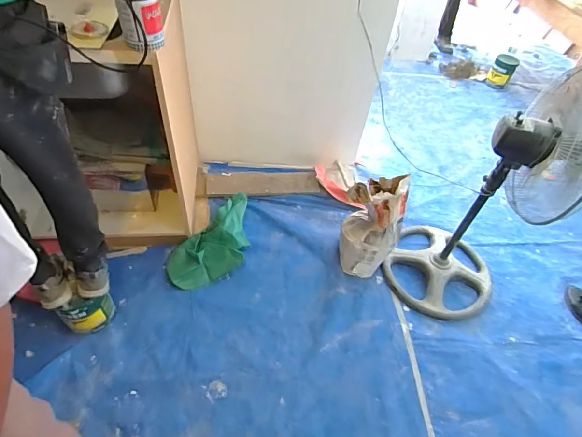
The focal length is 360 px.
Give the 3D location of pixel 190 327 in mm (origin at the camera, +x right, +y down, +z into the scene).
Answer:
(-385, 414, 1390)

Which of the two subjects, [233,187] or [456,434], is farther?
[233,187]

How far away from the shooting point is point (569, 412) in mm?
1274

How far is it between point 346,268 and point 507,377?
0.71 metres

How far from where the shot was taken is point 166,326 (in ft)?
4.56

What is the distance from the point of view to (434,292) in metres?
1.53

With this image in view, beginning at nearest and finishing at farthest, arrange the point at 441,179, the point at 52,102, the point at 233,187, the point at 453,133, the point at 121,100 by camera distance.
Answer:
the point at 52,102, the point at 121,100, the point at 233,187, the point at 441,179, the point at 453,133

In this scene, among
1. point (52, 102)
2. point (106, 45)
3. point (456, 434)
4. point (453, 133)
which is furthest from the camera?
point (453, 133)

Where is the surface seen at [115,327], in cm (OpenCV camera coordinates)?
(-65.9, 41.0, 136.6)

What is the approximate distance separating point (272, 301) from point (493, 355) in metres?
0.88

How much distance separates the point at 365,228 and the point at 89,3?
4.046 feet

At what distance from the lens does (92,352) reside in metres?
1.29

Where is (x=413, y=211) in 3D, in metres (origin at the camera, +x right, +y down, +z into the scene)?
(0.633, -0.036, 1.888)

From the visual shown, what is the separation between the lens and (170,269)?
4.992 feet

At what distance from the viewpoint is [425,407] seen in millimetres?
1241

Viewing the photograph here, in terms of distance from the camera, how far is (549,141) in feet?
3.52

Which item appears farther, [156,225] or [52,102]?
[156,225]

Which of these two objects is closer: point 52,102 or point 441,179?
point 52,102

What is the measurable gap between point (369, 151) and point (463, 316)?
3.608ft

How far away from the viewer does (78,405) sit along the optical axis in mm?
1183

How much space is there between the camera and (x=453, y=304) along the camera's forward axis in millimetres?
1533

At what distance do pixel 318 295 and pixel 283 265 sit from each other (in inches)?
7.91

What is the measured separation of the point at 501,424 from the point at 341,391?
0.54 metres
